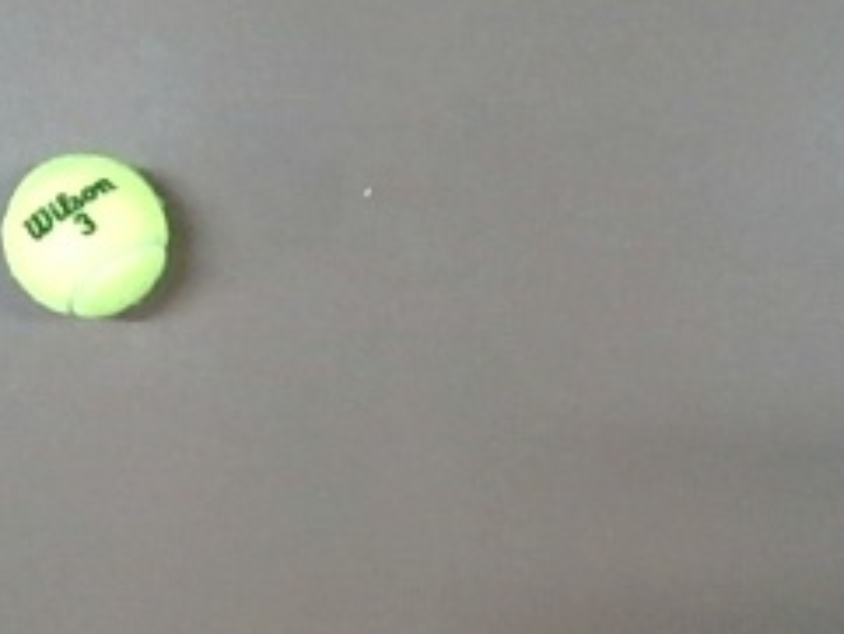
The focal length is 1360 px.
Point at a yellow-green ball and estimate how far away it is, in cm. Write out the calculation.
Location: (89, 225)
Edges: (1, 236), (166, 236)
Size in the image = 166 − 1 = 165 px
Actual size ≈ 6.8 cm
Distance = focal length × actual size / size in the image = 1360 × 6.8 / 165 = 56.0 cm
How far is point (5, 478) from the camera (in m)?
0.627
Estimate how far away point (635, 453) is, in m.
0.627
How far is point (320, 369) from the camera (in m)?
0.621
